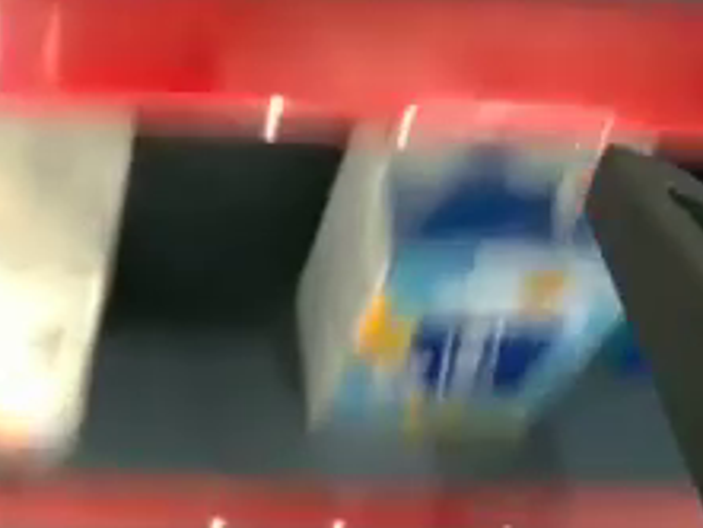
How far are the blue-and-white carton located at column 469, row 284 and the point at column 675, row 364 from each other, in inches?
~16.6 in.
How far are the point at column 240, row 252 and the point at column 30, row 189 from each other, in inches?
~8.3 in.
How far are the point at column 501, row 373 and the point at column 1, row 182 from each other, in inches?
~11.8 in.
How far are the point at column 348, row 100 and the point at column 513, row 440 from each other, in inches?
~17.5 in.
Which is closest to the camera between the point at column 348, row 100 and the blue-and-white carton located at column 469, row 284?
The point at column 348, row 100.
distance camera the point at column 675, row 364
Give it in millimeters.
~117 mm.
